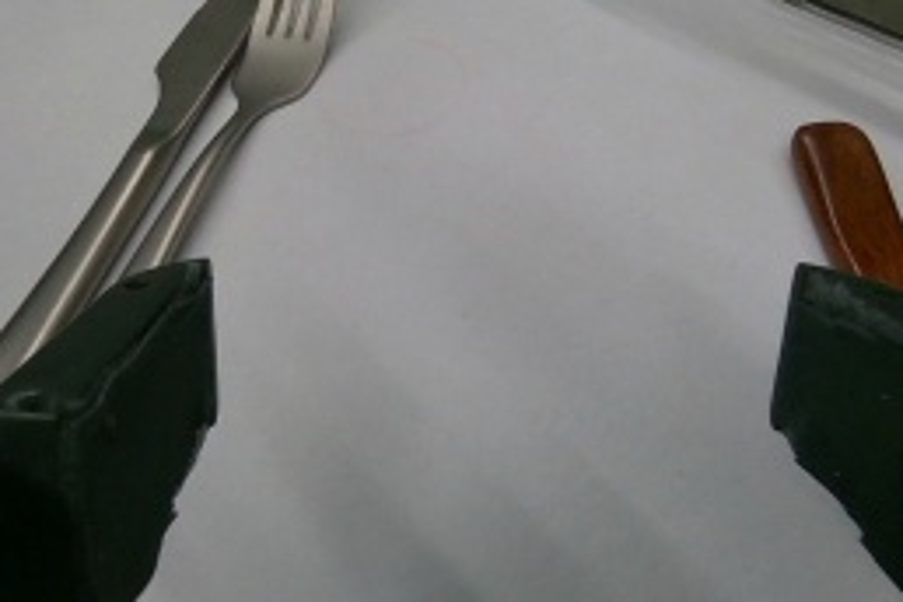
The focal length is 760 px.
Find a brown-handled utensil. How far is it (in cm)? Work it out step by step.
Position in the image: (852, 201)
Endpoints: (824, 233), (898, 203)
Span in the image = sqrt((898 - 824)^2 + (233 - 203)^2) = 80 px
Actual span ≈ 1.6 cm
Depth = focal length * actual span / span in the image = 760 * 1.6 / 80 = 15.2 cm
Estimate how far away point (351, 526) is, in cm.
12.9
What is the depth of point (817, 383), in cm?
8.8
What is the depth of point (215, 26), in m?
0.216
